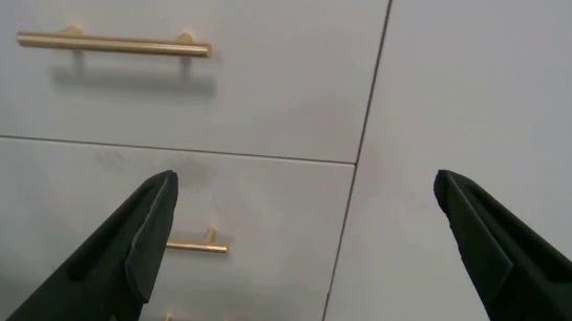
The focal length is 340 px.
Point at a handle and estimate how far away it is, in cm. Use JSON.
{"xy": [68, 40], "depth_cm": 24.3}
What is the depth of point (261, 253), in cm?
43.3
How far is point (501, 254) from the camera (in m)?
0.089
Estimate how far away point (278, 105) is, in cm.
29.7
